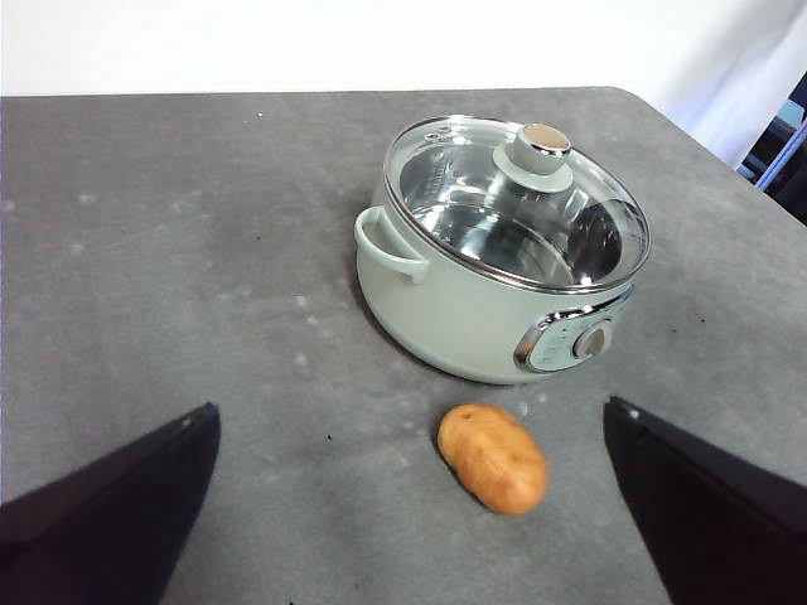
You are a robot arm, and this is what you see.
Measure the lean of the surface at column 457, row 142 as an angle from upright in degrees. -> 25
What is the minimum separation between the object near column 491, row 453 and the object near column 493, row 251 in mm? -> 36
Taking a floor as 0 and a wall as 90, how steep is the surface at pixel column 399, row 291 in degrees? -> 87
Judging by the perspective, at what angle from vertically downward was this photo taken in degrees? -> 46
